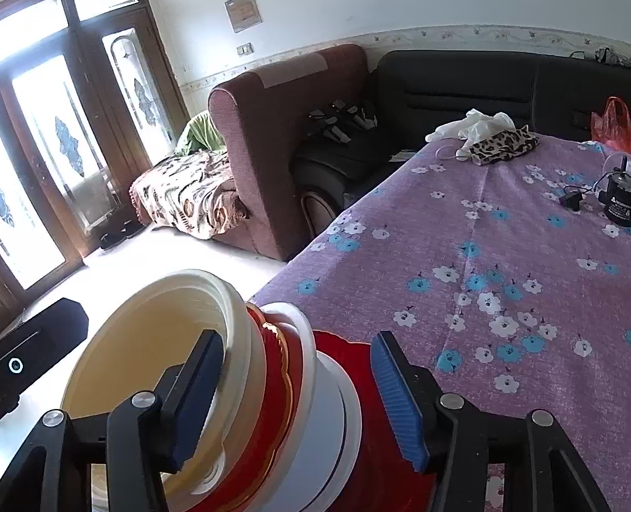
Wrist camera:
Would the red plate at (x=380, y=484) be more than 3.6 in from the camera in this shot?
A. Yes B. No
A
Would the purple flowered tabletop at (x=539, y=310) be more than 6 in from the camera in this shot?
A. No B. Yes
B
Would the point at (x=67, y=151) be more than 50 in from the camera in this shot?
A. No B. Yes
B
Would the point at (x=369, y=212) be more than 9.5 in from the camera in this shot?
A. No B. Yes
B
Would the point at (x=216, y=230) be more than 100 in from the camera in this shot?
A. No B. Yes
A
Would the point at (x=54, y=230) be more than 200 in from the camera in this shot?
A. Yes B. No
B
